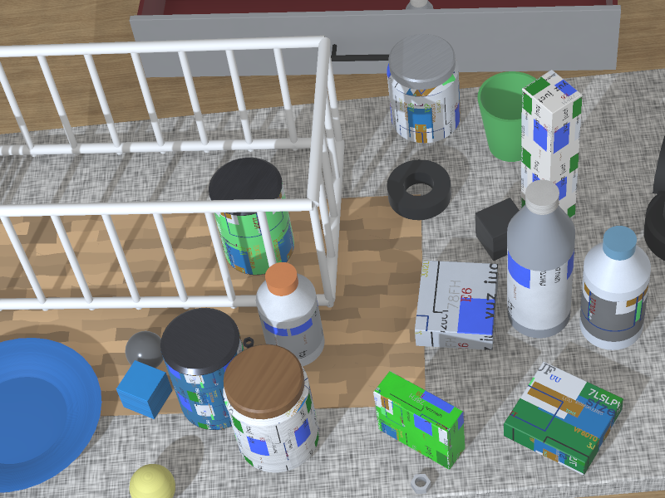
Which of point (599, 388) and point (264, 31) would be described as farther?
point (264, 31)

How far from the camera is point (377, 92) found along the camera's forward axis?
2.772 metres

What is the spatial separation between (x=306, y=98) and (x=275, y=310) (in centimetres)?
144.7

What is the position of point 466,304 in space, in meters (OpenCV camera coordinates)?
(0.132, 0.054, 1.434)

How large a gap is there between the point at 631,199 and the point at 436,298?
0.815 ft

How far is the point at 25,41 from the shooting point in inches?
116.08

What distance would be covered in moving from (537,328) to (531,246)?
127 mm

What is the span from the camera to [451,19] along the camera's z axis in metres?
2.457

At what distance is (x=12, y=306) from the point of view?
1509 mm

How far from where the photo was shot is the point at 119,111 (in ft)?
9.213

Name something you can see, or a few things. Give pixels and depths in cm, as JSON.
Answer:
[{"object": "bottle", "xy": [290, 312], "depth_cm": 137.6}, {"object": "jar", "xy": [424, 88], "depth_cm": 152.7}]

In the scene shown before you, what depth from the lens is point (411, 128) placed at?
1.578 m

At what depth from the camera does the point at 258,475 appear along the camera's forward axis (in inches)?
54.29

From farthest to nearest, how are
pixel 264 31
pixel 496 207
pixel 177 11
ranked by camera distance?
pixel 177 11, pixel 264 31, pixel 496 207

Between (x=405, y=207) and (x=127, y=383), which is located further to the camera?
(x=405, y=207)

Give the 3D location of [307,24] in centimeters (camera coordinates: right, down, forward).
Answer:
(-4.2, -38.4, 249.0)

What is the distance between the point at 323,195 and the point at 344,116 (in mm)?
237

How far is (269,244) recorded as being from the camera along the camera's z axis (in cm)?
140.1
